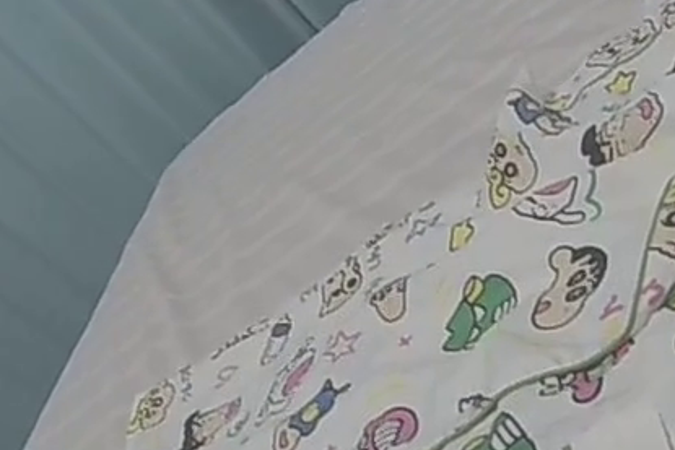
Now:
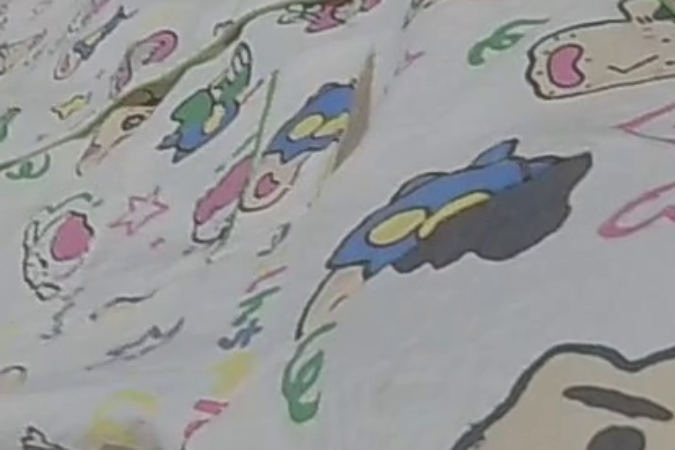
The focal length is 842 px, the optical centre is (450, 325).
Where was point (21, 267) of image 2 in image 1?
out of view
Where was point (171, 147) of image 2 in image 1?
out of view
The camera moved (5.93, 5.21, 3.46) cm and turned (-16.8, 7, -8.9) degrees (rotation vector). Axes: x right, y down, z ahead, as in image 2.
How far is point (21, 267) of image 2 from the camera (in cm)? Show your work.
Match in image 1: out of view, so can't triangulate
Depth by eye ≈ 29.9 cm
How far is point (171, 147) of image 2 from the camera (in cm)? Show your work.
Match in image 1: out of view, so can't triangulate
Depth by eye ≈ 29.9 cm
